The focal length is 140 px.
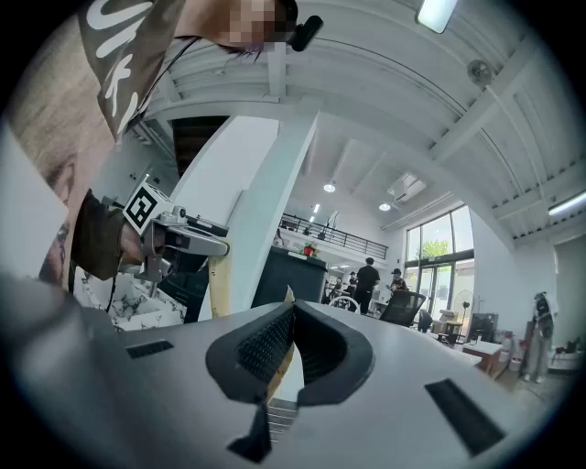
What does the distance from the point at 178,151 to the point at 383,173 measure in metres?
6.867

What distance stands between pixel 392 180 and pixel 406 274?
422.7cm

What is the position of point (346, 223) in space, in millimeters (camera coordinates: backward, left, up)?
(-7114, -2787, 625)

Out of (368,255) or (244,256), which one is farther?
(368,255)

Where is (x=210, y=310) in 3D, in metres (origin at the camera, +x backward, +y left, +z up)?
(-0.587, 0.427, -0.387)

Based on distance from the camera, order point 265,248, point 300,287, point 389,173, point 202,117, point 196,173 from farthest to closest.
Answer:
point 389,173 → point 202,117 → point 196,173 → point 300,287 → point 265,248

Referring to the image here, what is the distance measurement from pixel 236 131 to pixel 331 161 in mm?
5608

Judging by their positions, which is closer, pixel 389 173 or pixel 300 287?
pixel 300 287

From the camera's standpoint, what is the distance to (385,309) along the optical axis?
108.7 centimetres

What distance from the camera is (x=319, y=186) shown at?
739.5 cm

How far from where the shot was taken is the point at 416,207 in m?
4.682

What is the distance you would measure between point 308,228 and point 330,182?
2.717 meters

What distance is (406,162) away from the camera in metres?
1.211

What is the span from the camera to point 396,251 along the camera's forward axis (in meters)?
5.969

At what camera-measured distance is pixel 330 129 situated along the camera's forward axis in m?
1.224

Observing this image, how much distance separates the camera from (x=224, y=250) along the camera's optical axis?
212 mm

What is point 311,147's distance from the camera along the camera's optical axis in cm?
548.7

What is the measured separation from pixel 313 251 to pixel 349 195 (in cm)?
742.6

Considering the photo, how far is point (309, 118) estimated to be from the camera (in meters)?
0.958

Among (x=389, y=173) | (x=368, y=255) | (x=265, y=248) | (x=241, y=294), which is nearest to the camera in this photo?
(x=241, y=294)

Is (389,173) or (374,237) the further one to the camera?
(374,237)

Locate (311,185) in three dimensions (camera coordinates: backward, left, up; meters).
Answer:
(-7.418, -0.968, 2.742)

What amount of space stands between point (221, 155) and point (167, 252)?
1.517 m
